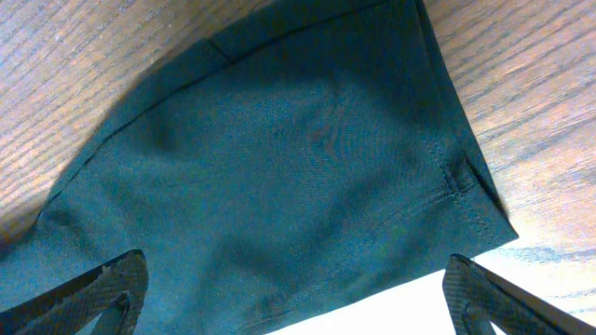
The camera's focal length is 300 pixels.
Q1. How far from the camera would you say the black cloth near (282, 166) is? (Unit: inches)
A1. about 5.1 in

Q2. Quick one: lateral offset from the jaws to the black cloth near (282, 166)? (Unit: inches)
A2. left 0.2 in

